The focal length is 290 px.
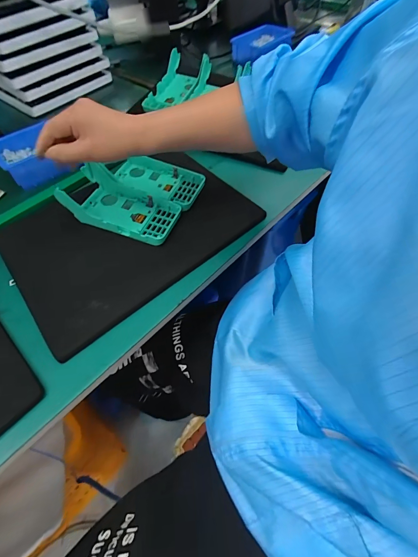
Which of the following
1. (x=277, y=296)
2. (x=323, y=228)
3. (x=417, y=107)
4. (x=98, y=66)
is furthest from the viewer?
(x=98, y=66)

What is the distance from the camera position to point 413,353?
0.464ft

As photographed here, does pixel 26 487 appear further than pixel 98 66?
No

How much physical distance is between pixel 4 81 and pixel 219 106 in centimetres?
53.5

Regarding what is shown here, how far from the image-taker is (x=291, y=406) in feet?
1.001

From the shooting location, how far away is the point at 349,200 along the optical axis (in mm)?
175

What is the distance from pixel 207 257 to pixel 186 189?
0.134 meters

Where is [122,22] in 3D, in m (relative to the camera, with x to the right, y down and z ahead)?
(-0.217, -0.645, 0.669)

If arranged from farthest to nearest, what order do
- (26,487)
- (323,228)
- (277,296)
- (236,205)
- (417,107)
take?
(26,487) > (236,205) > (277,296) > (323,228) > (417,107)

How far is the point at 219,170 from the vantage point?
0.518 m

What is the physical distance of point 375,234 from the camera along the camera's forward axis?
0.163 metres

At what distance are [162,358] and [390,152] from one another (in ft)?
1.450

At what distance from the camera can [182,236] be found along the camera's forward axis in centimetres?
42.3

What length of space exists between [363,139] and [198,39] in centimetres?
86.0

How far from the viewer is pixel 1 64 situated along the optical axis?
0.515 m

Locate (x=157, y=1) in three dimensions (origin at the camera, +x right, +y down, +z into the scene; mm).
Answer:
(-141, -767, 733)

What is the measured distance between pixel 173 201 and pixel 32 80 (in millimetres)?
447

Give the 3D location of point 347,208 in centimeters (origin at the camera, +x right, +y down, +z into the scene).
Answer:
(8.2, -4.3, 17.6)

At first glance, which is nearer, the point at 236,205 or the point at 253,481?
the point at 253,481

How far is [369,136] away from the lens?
162 mm

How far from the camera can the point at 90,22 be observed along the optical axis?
0.572 metres

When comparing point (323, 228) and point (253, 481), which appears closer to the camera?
point (323, 228)
